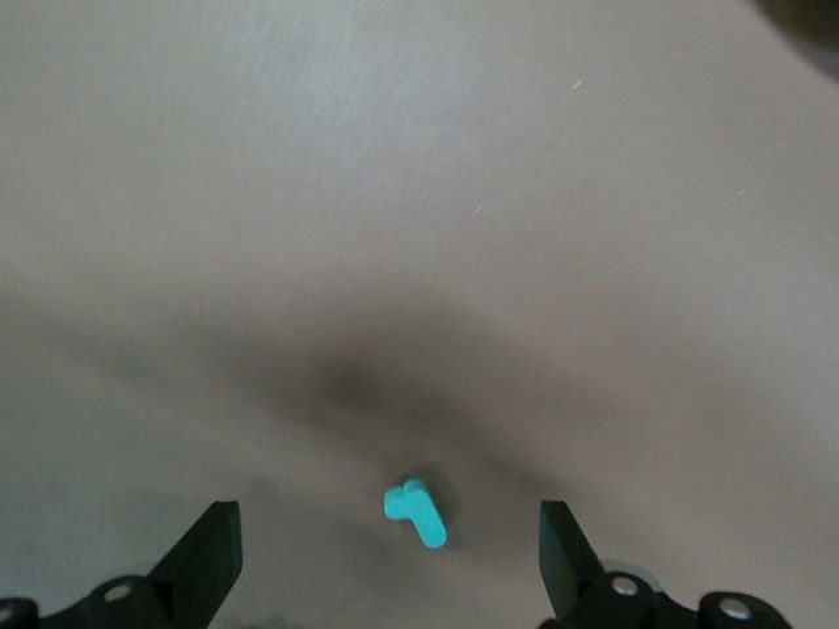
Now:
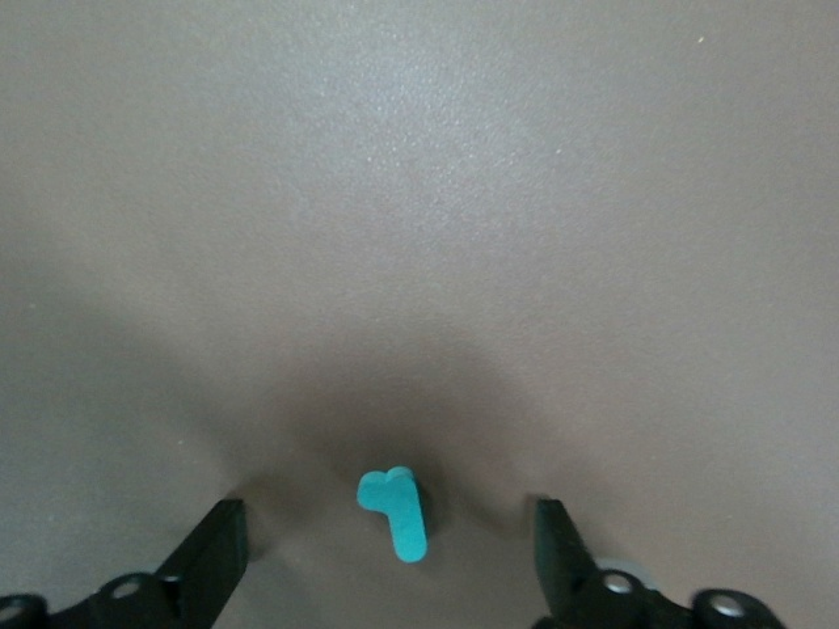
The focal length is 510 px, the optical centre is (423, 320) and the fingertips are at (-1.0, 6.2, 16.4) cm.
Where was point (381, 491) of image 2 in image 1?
[402, 504]
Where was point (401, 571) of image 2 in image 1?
[428, 557]
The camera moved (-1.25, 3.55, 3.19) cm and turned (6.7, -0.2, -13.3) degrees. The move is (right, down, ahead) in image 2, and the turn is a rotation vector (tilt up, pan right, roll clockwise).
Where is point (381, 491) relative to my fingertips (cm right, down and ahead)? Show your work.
In image 1: (402, 504)
Lens distortion: small
With the camera's turn undone = (402, 504) rotated by (-6.7, 0.2, 13.3) degrees = (352, 564)
Parallax in y = 564 - 491 = 73 px
Pixels from centre = 564 - 320 = 244 px
Depth = (focal length · move down - pixels from centre · move ahead) / parallax = (510 · 3.55 - 244 · 3.19) / 73 = (1810.5 - 778.36) / 73 = 1032.14 / 73 = 14.1 cm
Right of the camera = (x - centre x) · depth / focal length = (381 - 423) · 14.1 / 510 = -1.2 cm
Down from the camera = (y - centre y) · depth / focal length = (491 - 320) · 14.1 / 510 = 4.7 cm
From the fingertips = (right, down, depth) - fingertips = (-1.2, 4.7, 14.1) - (-1.0, 6.2, 16.4) = (-0.2, -1.5, -2.3) cm
Would closing now pinch that exact spot? maybe
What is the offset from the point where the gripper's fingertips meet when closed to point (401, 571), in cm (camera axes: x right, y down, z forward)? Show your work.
In image 1: (428, 557)
Lens distortion: small
With the camera's turn undone = (428, 557) rotated by (-6.7, 0.2, 13.3) degrees = (365, 628)
Parallax in y = 628 - 571 = 57 px
Pixels from centre = 628 - 320 = 308 px
Depth = (focal length · move down - pixels from centre · move ahead) / parallax = (510 · 3.55 - 308 · 3.19) / 57 = (1810.5 - 982.52) / 57 = 827.98 / 57 = 14.5 cm
Right of the camera = (x - centre x) · depth / focal length = (401 - 423) · 14.5 / 510 = -0.6 cm
Down from the camera = (y - centre y) · depth / focal length = (571 - 320) · 14.5 / 510 = 7.1 cm
From the fingertips = (right, down, depth) - fingertips = (-0.6, 7.1, 14.5) - (-1.0, 6.2, 16.4) = (0.4, 0.9, -1.9) cm
Would closing now pinch that exact spot? yes
